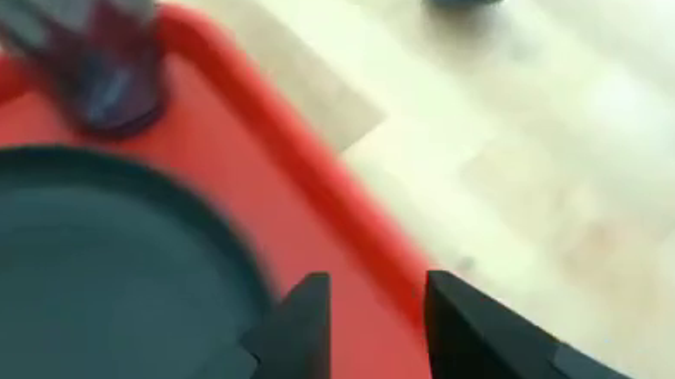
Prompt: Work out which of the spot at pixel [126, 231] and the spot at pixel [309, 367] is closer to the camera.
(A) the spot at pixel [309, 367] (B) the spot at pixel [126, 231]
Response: (A)

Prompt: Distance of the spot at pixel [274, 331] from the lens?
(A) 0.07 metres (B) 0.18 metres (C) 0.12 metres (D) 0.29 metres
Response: (A)

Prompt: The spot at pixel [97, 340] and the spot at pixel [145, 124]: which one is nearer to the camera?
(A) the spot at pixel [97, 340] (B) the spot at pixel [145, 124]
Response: (A)

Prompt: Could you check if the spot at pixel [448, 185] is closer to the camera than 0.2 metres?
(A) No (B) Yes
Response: (A)

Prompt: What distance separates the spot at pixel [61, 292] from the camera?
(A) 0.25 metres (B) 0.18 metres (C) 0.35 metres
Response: (A)

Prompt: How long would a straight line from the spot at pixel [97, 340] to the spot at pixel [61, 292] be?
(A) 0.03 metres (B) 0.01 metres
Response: (A)

